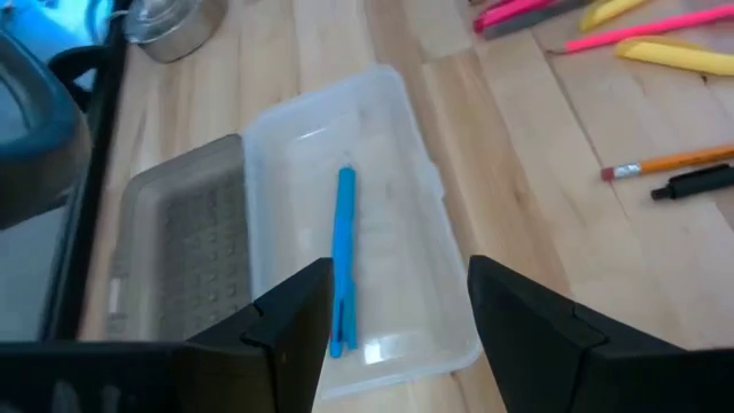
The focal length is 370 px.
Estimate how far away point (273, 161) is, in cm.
32.2
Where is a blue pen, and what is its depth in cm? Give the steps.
Position in the image: (345, 294)
Endpoints: (344, 166), (344, 341)
Size in the image = 341 - 166 = 175 px
Actual size ≈ 12.6 cm
Depth = focal length × actual size / size in the image = 370 × 12.6 / 175 = 26.6 cm
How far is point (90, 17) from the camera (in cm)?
49.7
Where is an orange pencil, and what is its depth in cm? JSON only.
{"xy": [715, 154], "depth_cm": 21.4}
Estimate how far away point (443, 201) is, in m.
0.26
